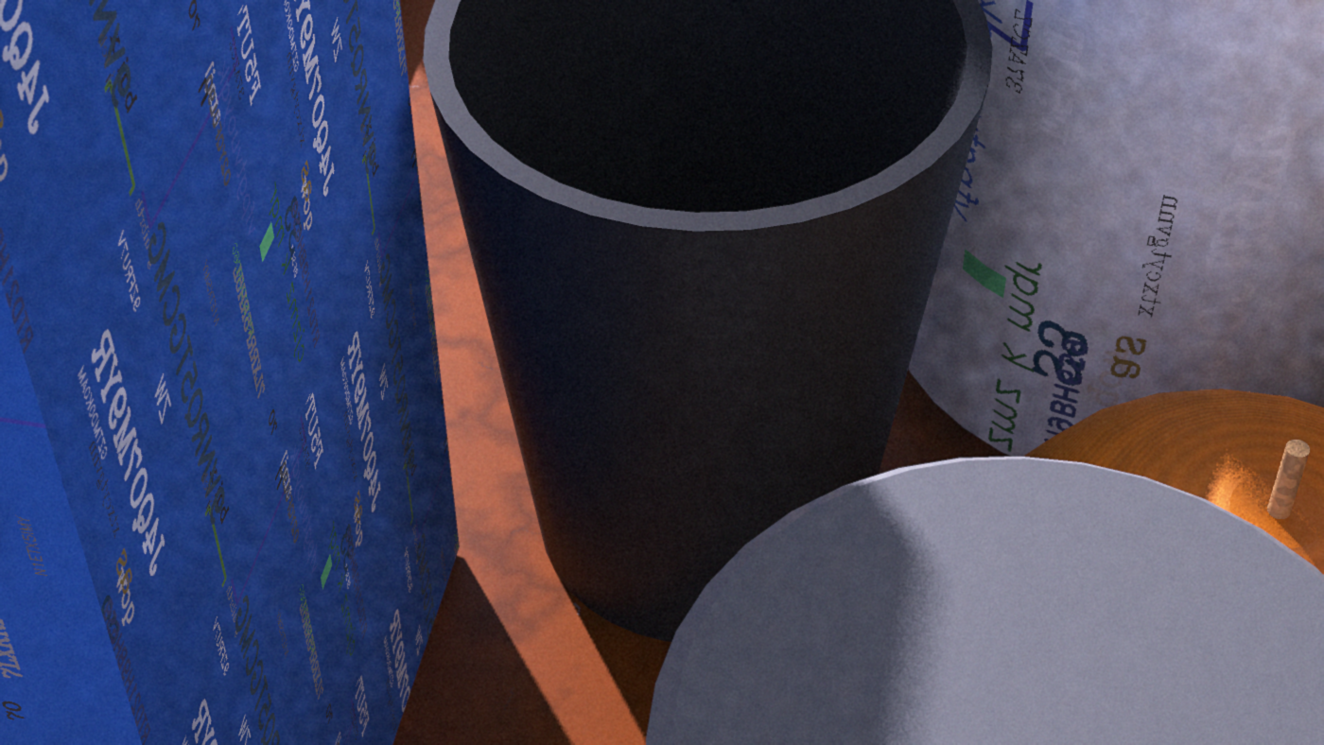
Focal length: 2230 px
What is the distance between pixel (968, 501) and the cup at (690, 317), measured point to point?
About 0.08 metres apart.
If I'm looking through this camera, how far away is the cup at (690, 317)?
I'd say 0.26 metres.
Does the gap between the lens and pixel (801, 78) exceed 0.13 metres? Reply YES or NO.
YES.
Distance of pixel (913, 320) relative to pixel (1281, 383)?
Approximately 0.06 metres.
